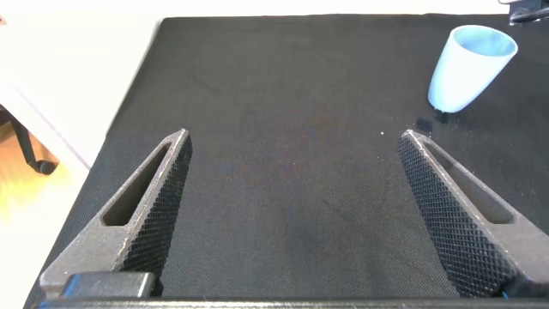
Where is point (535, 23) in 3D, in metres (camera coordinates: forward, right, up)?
(0.584, 0.565, 0.275)

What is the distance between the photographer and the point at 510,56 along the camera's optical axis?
0.326m

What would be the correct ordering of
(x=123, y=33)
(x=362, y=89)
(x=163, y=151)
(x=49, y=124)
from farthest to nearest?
1. (x=123, y=33)
2. (x=362, y=89)
3. (x=49, y=124)
4. (x=163, y=151)

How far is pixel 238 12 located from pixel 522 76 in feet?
1.864

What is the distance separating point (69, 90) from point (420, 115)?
514 mm

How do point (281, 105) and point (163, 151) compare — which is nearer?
point (163, 151)

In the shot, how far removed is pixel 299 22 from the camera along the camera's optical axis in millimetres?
609

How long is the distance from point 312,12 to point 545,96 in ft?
1.486

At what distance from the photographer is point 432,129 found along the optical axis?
0.395 metres

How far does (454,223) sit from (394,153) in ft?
1.001

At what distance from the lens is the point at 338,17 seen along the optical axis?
2.022 ft

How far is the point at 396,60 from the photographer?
0.506 m

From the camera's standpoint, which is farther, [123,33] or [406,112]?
[123,33]

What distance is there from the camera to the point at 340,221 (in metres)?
0.310

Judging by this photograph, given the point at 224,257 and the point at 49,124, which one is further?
the point at 49,124

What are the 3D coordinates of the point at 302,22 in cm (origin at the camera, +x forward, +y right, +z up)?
(60.8, 7.3, 28.8)

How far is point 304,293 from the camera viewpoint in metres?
0.264

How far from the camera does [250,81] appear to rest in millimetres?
475

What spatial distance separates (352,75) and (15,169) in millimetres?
1688

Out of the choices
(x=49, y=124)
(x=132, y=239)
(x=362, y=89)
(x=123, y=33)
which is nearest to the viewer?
(x=132, y=239)

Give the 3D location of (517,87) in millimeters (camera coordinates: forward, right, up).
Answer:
(451, 408, 108)

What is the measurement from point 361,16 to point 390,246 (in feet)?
1.724

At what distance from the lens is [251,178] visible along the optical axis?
349 millimetres
